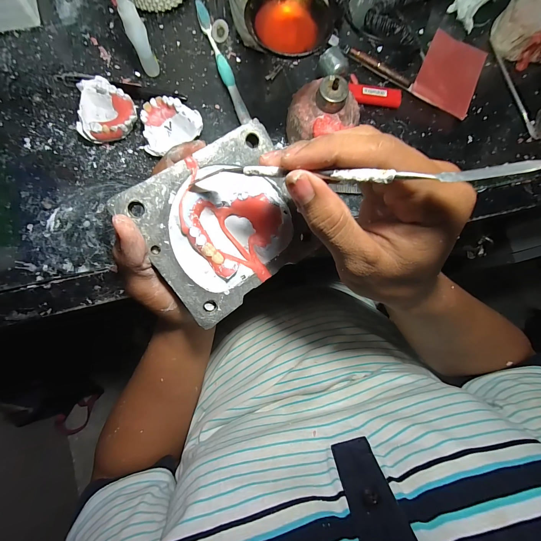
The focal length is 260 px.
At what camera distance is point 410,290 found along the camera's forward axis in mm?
167

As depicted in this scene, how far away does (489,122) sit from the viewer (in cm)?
33.4

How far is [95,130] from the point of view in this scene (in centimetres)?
27.1

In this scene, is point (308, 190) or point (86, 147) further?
point (86, 147)

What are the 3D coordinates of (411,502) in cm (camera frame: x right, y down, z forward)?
(9.1, 14.9, 16.8)

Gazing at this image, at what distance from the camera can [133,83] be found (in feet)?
0.998

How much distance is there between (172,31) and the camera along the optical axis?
31.8cm

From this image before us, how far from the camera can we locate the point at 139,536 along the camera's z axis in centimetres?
22.1

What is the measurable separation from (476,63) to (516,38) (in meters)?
0.044

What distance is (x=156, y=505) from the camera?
0.249m

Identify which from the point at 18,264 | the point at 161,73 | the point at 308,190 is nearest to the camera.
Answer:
the point at 308,190

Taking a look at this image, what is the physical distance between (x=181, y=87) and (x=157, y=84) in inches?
1.11

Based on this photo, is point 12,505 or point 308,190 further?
point 12,505

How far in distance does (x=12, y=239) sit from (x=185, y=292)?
22.0 centimetres

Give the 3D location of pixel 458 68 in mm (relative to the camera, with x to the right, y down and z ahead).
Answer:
(241, -258, 333)

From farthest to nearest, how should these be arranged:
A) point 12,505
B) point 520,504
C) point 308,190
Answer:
point 12,505, point 520,504, point 308,190

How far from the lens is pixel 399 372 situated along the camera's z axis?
0.890 feet

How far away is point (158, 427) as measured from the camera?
0.292 meters

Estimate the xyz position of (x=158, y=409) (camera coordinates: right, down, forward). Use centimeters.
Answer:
(-12.2, 15.2, 28.4)

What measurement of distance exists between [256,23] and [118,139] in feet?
0.607

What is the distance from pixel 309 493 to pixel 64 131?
421 millimetres

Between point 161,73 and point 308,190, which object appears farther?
point 161,73

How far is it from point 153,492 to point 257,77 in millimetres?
476
